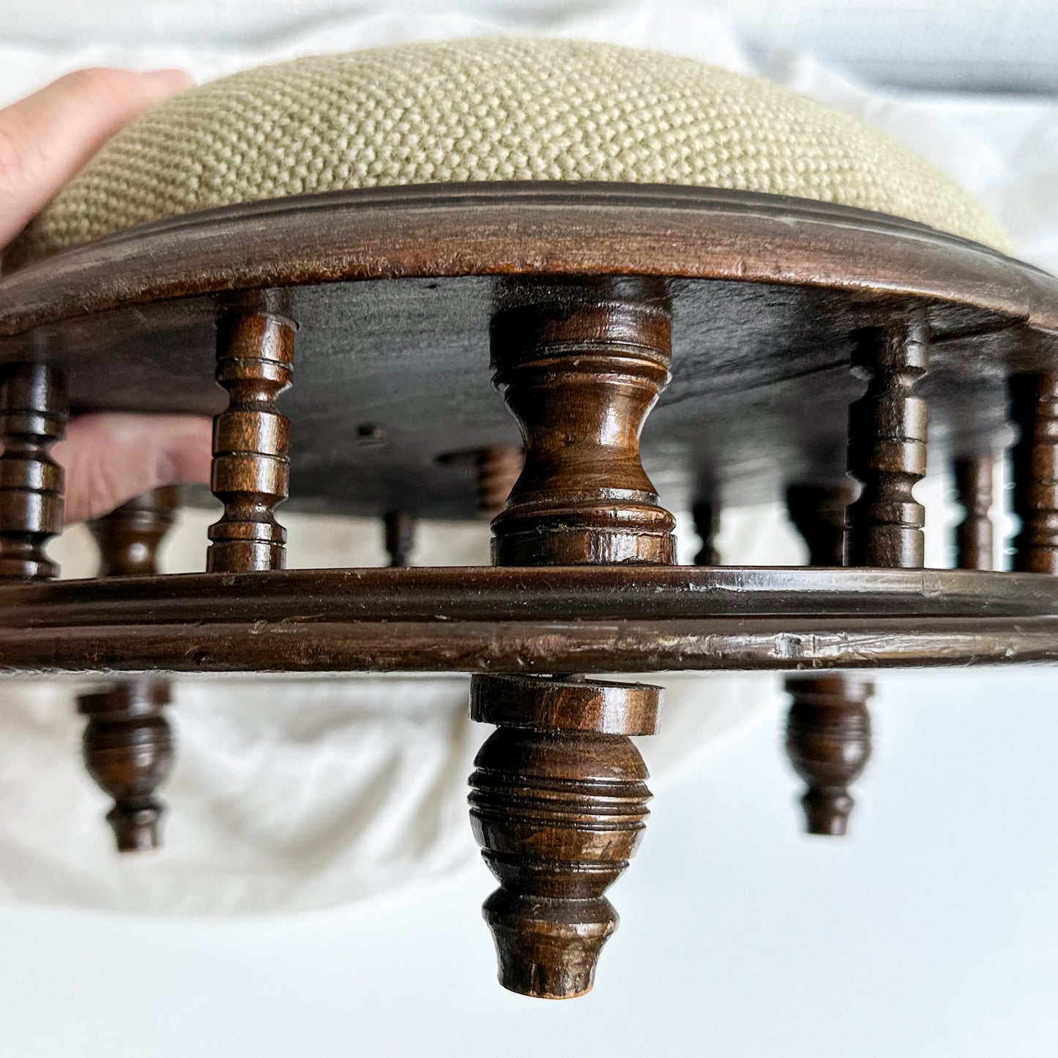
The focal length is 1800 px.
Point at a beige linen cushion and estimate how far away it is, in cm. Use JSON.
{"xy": [493, 135], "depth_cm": 38.3}
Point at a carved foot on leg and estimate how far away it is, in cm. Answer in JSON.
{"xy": [556, 819], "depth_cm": 39.7}
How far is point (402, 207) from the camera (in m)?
0.366
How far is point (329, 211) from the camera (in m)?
0.370
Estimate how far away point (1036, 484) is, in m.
0.428
